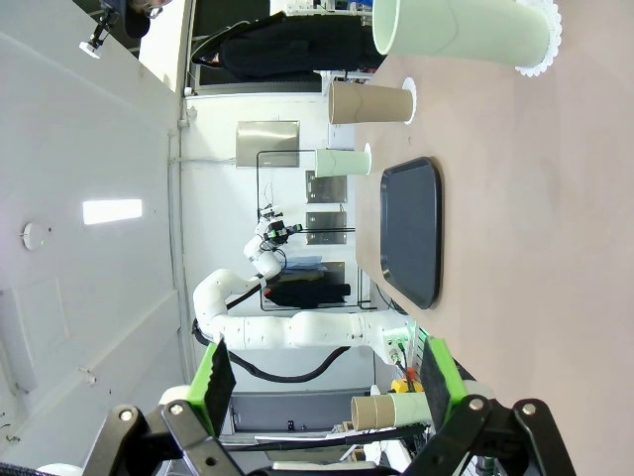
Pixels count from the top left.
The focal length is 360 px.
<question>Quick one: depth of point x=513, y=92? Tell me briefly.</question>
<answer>About 32.8 cm.</answer>
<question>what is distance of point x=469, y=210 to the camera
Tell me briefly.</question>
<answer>46.4 cm or so.</answer>
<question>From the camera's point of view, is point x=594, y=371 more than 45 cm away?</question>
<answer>no</answer>
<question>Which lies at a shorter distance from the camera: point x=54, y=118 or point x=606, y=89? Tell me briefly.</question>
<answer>point x=606, y=89</answer>
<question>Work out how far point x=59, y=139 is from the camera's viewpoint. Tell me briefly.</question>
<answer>Maybe 175.4 cm.</answer>
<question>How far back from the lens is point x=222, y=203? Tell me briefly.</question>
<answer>It's about 433.7 cm away.</answer>
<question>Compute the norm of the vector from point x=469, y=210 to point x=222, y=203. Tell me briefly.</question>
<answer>Somewhere around 416.3 cm.</answer>
